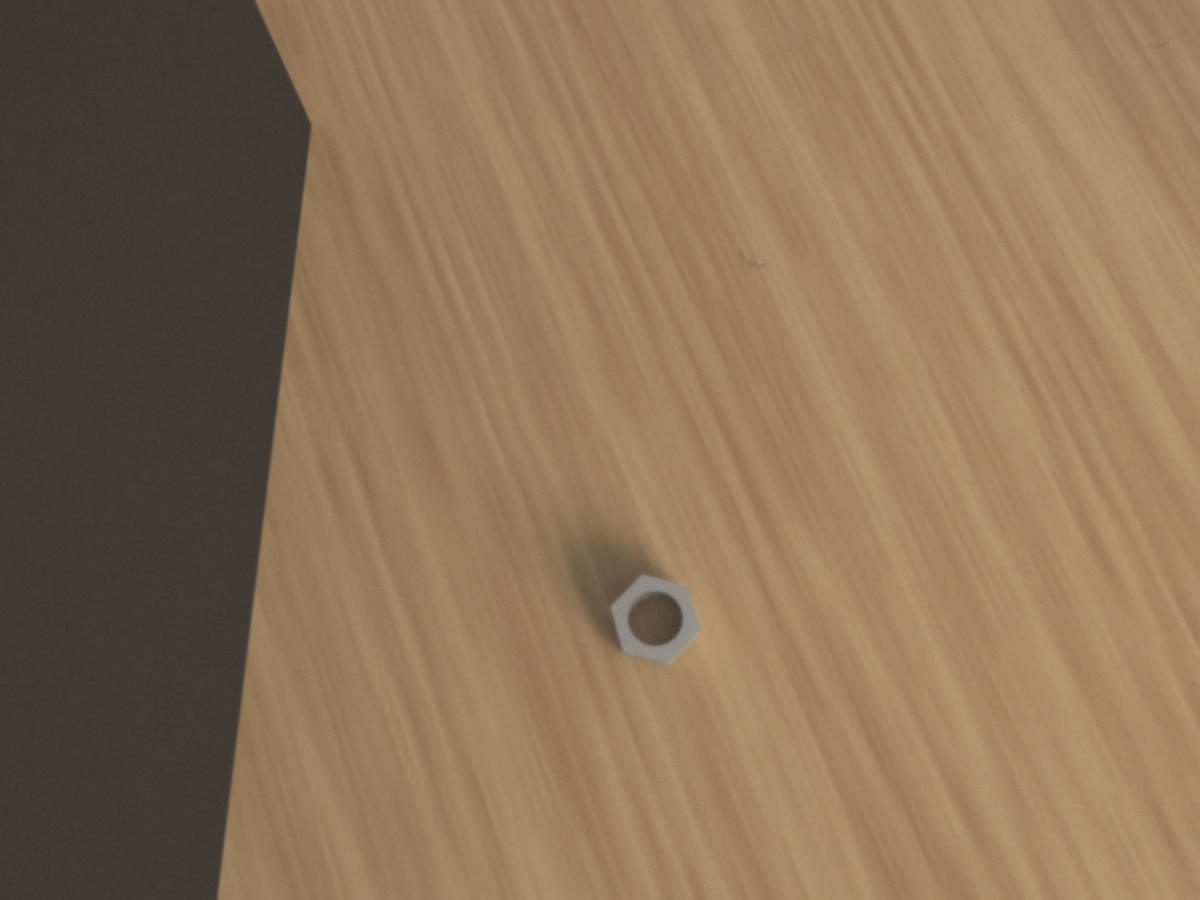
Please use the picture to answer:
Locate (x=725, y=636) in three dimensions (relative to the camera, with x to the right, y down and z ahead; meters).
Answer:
(0.021, 0.031, 0.201)

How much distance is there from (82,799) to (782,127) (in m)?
0.16

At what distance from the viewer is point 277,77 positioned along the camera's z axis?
20.7 cm

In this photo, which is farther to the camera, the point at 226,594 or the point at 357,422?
the point at 357,422

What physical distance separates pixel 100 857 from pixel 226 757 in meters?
0.04

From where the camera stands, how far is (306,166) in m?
0.23

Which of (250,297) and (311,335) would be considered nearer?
(250,297)

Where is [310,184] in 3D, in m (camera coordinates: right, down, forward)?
(-0.054, -0.049, 0.226)

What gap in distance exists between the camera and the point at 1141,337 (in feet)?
0.70

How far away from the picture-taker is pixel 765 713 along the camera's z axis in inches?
7.78

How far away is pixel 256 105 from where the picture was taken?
0.645 feet

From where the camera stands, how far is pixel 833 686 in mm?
199

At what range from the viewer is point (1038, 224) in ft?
0.72

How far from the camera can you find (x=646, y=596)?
0.659 feet

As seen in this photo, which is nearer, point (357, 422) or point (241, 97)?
point (241, 97)

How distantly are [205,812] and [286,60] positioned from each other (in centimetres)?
13.9

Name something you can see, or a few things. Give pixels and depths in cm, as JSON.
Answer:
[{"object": "nut", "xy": [663, 592], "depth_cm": 19.7}]

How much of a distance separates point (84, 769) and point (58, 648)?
0.67 inches
